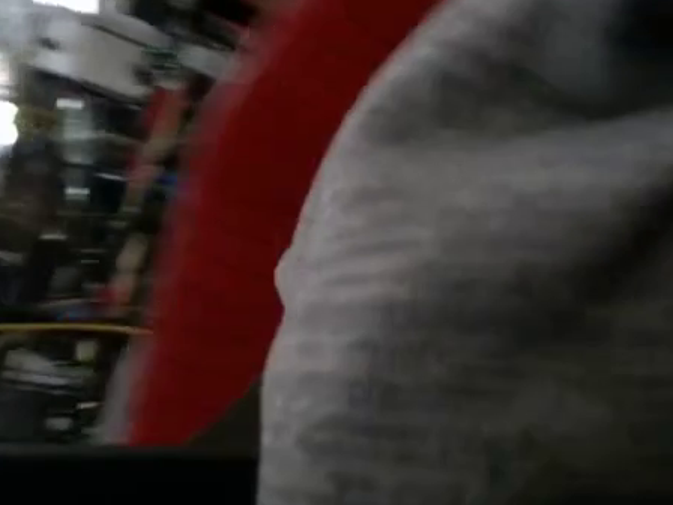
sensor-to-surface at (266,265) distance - 0.459 m
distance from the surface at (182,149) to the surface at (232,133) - 3.852 m
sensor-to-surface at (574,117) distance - 0.066 m
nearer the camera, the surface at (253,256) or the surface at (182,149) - The surface at (253,256)
